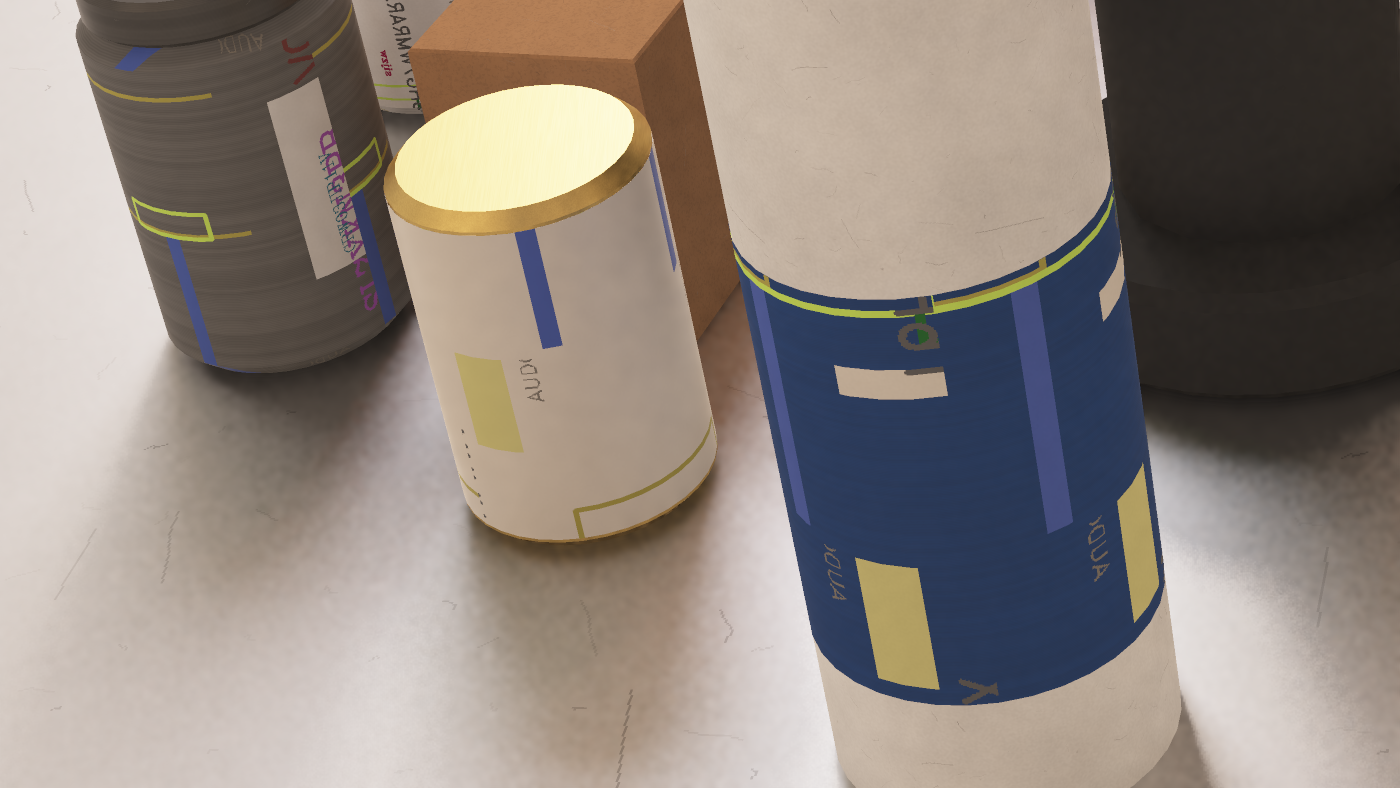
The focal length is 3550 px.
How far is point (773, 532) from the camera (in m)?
0.98
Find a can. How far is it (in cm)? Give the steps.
Position in the image: (553, 312)
Edge pixels: (499, 91), (616, 536)
Apparent span = √((616 − 499)² + (536 − 91)²) = 460 px
Physical span ≈ 12.7 cm
Depth = focal length × physical span / apparent span = 3550 × 12.7 / 460 = 98.0 cm
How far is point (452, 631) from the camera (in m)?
0.97
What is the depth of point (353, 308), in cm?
108.5
